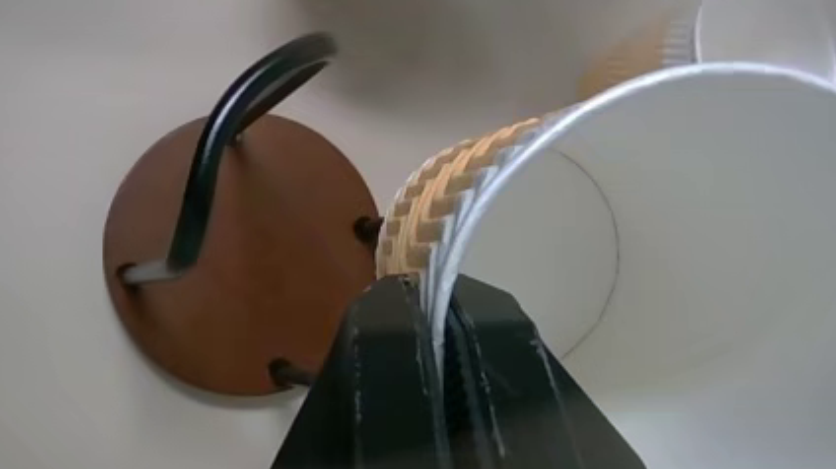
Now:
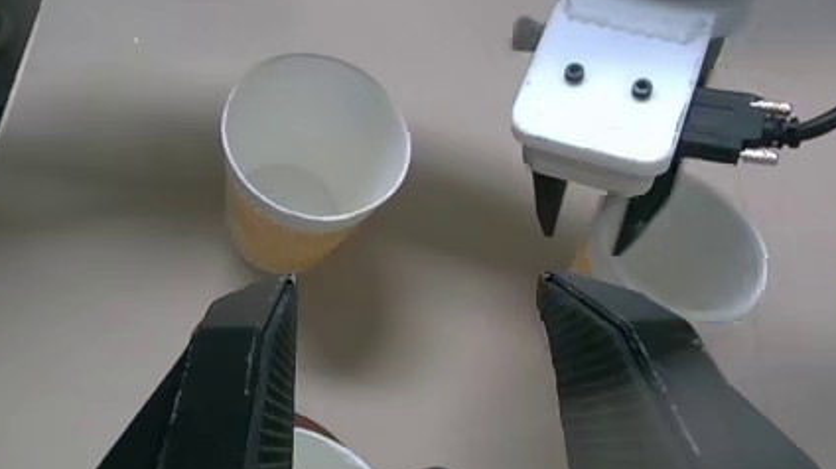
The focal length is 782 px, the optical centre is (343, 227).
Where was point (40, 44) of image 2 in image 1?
out of view
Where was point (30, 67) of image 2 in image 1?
out of view
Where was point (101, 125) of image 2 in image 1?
out of view
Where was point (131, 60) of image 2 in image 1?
out of view
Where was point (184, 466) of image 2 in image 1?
on the gripper
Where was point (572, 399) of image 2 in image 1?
on the gripper
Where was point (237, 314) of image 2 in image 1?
on the gripper
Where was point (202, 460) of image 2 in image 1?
on the gripper
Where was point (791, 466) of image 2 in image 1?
on the gripper
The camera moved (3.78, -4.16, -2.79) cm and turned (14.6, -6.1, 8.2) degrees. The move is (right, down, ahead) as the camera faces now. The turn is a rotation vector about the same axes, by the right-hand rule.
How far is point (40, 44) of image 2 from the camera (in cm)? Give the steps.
Match in image 1: out of view, so can't triangulate
Estimated depth: about 37.1 cm
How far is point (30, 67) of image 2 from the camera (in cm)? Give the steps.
Match in image 1: out of view, so can't triangulate
Estimated depth: about 36.5 cm
